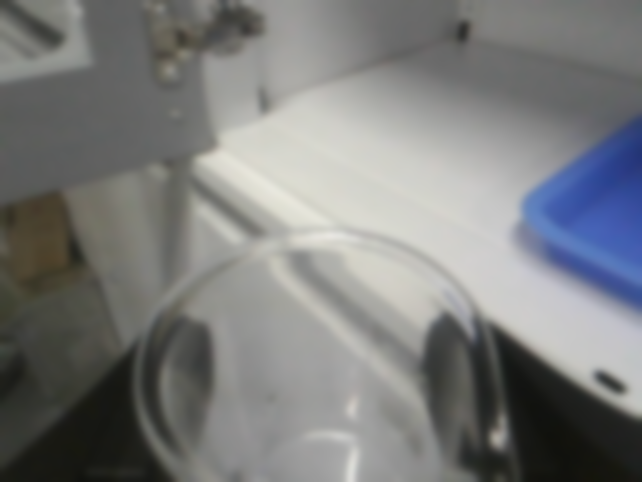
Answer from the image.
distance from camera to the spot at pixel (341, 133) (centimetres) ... 49.6
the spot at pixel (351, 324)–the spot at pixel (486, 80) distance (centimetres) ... 53.9
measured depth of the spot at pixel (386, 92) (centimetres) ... 57.3
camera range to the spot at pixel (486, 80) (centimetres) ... 59.1
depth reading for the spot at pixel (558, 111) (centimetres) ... 51.8
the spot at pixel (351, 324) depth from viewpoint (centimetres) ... 12.4
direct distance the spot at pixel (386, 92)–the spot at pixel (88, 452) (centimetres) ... 54.5
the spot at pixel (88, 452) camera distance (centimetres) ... 7.2
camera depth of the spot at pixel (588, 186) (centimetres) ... 36.9
